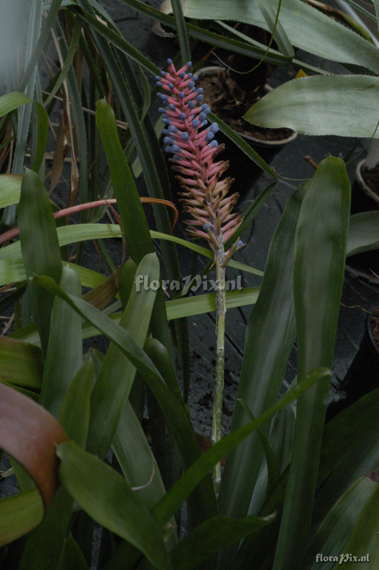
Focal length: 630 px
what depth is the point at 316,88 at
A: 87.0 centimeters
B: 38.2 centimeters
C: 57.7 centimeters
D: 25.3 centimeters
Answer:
A
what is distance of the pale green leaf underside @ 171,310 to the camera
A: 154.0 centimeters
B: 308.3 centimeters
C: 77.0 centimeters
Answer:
C
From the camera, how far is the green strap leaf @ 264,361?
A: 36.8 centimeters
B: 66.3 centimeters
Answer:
B
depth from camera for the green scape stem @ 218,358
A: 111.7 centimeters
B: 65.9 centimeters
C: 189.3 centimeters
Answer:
B
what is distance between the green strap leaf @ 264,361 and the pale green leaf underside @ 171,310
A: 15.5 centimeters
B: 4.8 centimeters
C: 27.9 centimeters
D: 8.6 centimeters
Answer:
A
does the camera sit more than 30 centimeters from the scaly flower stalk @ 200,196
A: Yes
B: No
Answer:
A
